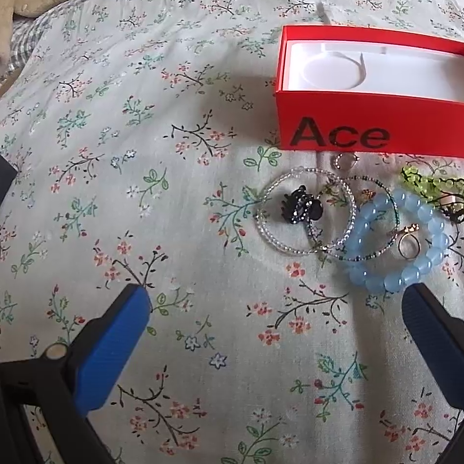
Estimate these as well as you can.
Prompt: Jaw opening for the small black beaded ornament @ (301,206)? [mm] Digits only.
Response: 25

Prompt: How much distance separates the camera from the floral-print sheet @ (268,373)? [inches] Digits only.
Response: 5.7

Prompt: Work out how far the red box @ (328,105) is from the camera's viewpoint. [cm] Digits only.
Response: 18.1

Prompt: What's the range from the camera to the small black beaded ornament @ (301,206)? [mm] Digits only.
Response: 190

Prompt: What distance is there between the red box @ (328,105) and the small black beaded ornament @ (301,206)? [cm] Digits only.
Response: 6.7

